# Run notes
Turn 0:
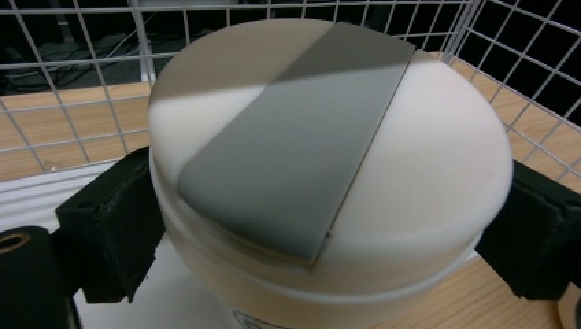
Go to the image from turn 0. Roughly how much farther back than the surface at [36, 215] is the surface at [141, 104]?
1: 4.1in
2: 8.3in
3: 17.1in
1: 4.1in
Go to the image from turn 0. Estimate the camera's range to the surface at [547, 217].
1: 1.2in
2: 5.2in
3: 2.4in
3: 2.4in
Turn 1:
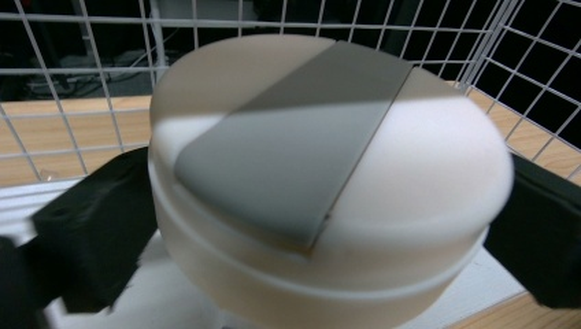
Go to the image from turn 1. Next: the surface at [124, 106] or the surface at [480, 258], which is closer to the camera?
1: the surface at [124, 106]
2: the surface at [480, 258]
2: the surface at [480, 258]
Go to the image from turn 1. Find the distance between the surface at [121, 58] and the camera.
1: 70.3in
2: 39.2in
1: 70.3in
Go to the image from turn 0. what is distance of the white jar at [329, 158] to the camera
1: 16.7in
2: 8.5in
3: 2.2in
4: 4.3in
3: 2.2in
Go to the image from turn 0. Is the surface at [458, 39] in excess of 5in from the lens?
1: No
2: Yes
2: Yes
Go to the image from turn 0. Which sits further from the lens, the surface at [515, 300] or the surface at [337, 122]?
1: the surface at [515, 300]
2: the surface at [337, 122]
1: the surface at [515, 300]
